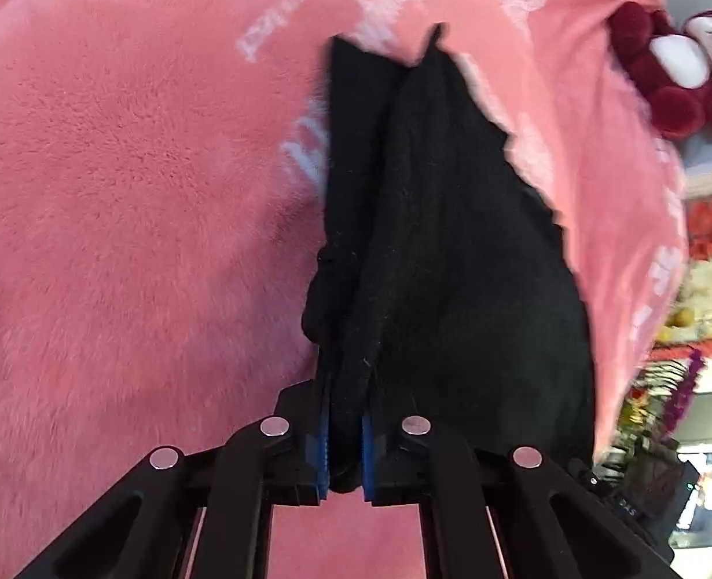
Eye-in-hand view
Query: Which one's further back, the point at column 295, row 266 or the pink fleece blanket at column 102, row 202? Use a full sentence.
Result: Of the point at column 295, row 266 and the pink fleece blanket at column 102, row 202, the more distant from the viewpoint is the point at column 295, row 266.
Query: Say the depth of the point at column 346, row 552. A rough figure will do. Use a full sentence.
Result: The depth at the point at column 346, row 552 is 0.16 metres.
